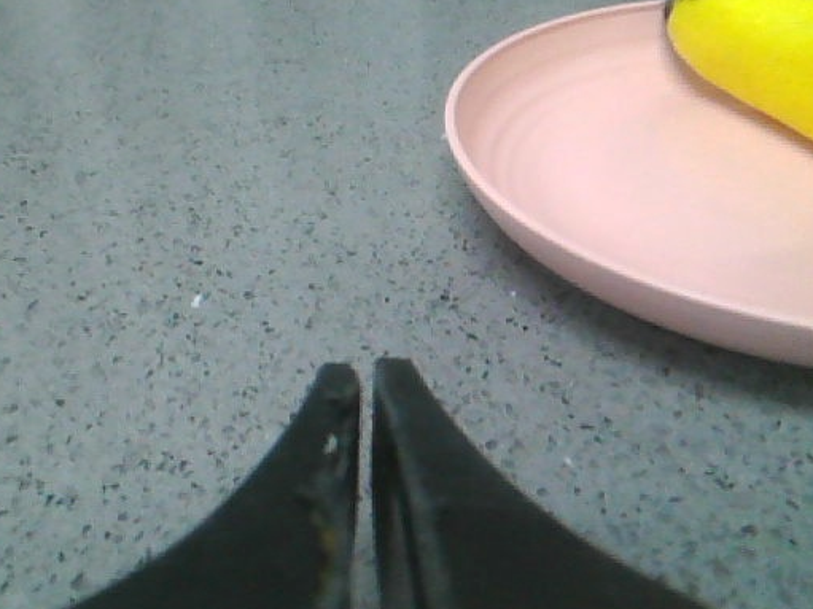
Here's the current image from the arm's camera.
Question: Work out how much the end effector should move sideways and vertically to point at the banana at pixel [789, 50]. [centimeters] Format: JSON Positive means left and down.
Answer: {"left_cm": -13.9, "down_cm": -3.8}

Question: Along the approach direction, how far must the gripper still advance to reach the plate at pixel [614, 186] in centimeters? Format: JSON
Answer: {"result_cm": 14.5}

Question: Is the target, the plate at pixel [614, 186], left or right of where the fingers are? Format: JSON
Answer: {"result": "right"}

